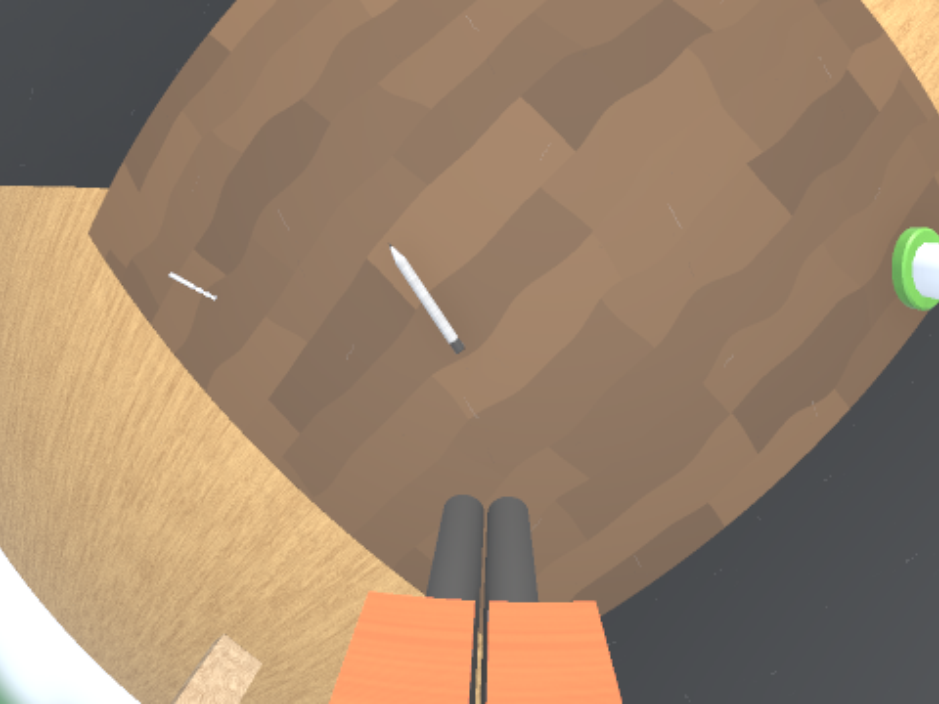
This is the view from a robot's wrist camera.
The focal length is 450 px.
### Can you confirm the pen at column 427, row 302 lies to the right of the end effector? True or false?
false

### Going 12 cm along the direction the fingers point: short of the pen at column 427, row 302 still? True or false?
true

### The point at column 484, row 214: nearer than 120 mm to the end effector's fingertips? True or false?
false

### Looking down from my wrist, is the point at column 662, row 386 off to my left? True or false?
false

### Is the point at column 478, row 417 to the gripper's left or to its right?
Easy: left.

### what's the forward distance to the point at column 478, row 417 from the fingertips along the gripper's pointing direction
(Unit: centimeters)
Around 26.9 cm to go.

